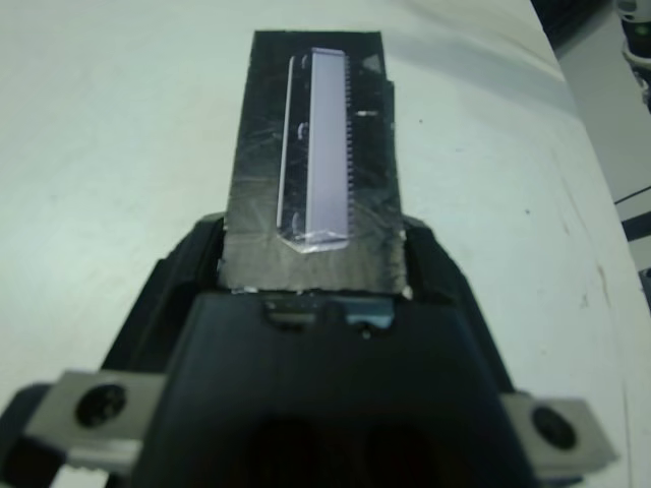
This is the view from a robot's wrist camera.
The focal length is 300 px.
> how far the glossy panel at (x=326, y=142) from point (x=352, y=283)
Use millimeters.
It's about 51 millimeters.
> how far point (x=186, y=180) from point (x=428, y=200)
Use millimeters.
It's about 131 millimeters.
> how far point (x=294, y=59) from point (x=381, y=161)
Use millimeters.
It's about 58 millimeters.
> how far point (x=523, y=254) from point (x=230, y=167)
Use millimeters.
It's about 175 millimeters.
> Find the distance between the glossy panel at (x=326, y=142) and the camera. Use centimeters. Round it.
About 10 centimeters from the camera.
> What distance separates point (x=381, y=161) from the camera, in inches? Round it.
Point (x=381, y=161) sits about 4 inches away.
